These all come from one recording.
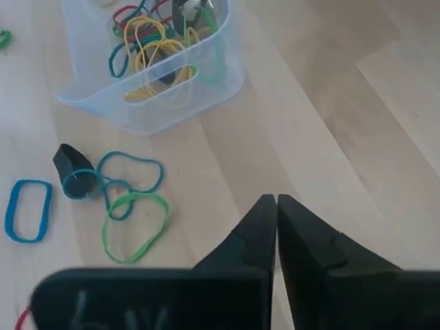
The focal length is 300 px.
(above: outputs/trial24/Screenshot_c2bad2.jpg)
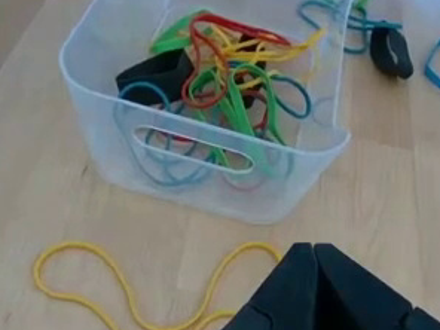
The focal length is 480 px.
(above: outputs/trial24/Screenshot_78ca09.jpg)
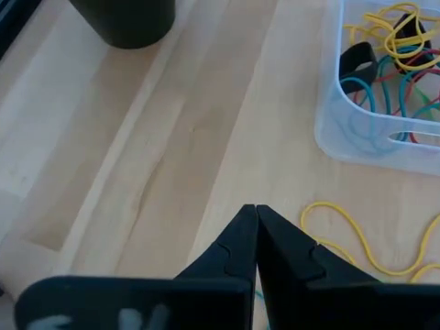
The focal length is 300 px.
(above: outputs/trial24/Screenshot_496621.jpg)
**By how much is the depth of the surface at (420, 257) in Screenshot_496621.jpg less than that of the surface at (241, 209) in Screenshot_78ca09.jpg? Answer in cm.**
6.2 cm.

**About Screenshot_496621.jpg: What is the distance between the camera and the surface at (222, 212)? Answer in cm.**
22.9 cm.

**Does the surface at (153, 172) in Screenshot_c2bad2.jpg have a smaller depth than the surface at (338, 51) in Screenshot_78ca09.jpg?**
Yes.

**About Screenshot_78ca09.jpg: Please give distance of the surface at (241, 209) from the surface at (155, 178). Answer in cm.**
5.1 cm.

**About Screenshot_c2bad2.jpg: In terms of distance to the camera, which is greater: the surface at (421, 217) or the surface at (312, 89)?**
The surface at (312, 89).

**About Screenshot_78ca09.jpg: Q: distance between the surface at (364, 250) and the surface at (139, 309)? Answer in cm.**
13.4 cm.

